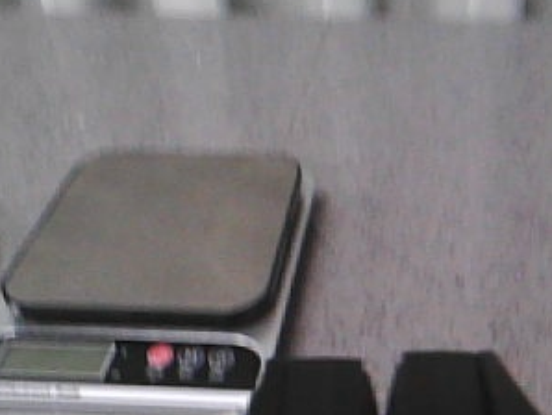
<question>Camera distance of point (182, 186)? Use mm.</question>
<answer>Estimated at 530 millimetres.</answer>
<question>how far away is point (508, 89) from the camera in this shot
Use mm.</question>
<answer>Point (508, 89) sits about 667 millimetres away.</answer>
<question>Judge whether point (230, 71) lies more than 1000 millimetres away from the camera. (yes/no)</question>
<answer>No.</answer>
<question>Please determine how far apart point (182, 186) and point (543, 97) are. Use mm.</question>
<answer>Roughly 286 millimetres.</answer>
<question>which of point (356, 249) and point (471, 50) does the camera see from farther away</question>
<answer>Point (471, 50), I'd say.</answer>
